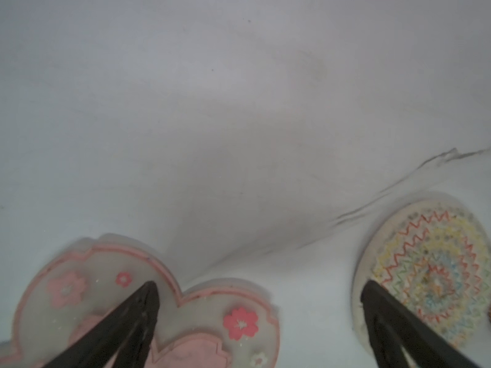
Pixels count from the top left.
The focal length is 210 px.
Prompt: Before grasping the woven coaster at [427, 257], does the gripper need to go left?
Response: no

